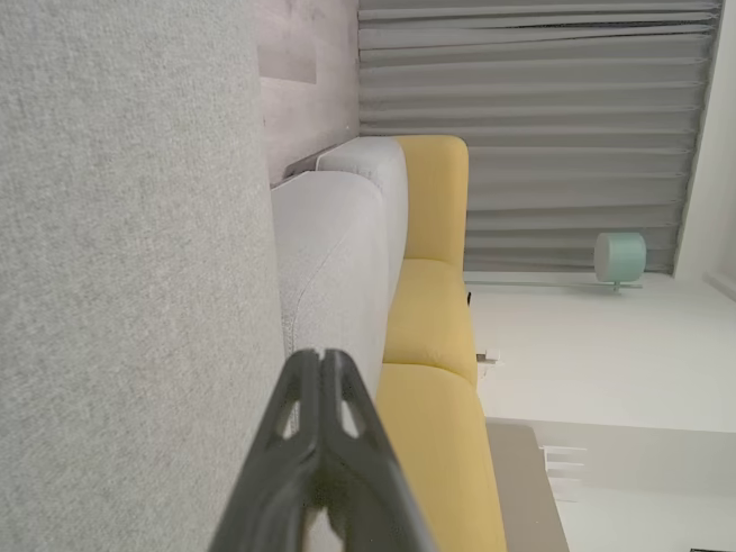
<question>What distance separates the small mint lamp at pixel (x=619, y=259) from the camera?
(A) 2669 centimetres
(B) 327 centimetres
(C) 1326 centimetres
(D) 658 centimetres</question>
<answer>B</answer>
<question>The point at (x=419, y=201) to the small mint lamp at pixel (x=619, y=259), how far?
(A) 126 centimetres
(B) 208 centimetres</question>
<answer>A</answer>
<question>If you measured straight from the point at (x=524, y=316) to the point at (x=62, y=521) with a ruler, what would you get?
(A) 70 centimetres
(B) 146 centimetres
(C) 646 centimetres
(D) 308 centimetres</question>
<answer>D</answer>
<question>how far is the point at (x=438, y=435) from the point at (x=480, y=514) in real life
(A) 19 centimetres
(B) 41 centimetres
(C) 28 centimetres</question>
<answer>C</answer>
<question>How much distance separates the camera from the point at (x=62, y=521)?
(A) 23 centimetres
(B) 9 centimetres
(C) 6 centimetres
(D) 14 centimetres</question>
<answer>D</answer>
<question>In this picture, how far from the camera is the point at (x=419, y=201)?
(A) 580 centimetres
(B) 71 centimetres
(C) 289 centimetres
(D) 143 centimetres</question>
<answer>C</answer>
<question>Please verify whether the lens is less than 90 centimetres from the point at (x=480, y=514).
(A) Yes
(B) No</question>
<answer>B</answer>
